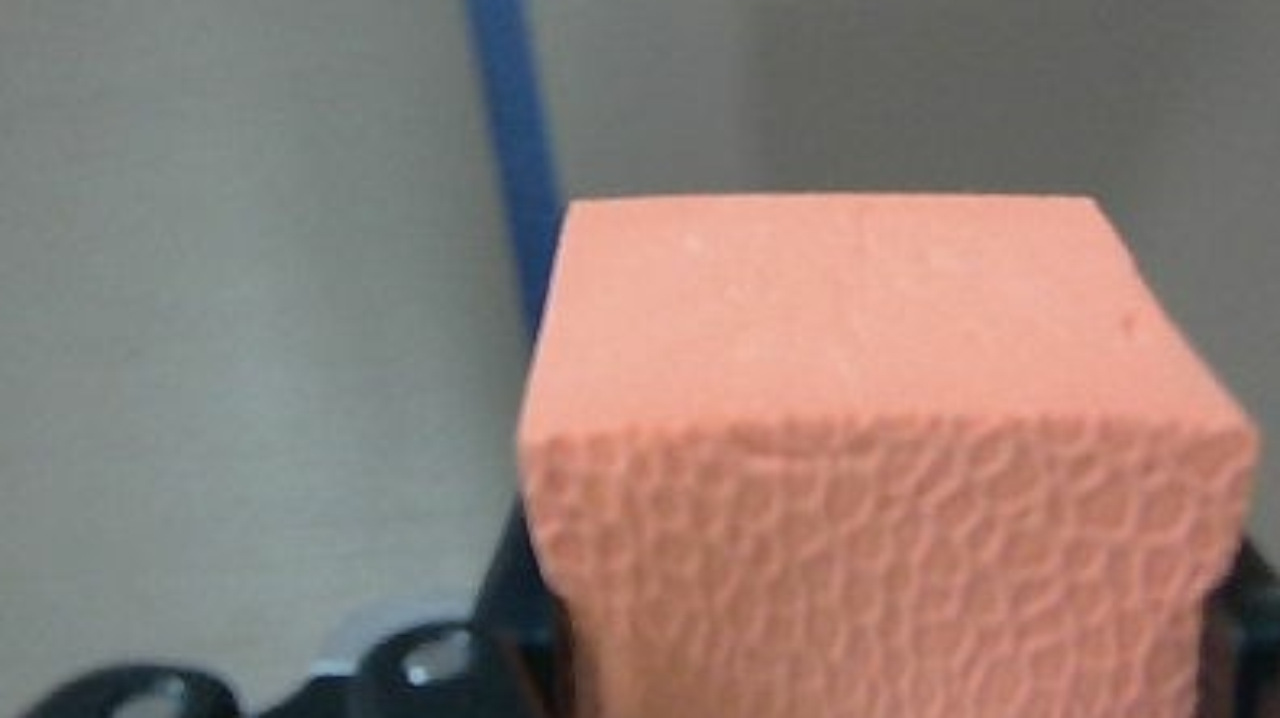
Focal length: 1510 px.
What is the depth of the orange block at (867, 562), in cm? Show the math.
Real span ≈ 5.6 cm
Edges: (544, 562), (1226, 562)
Span in the image = 1226 - 544 = 682 px
Depth = focal length · real span / span in the image = 1510 · 5.6 / 682 = 12.4 cm
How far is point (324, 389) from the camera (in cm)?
26.1
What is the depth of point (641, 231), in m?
0.162
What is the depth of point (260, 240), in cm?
25.7
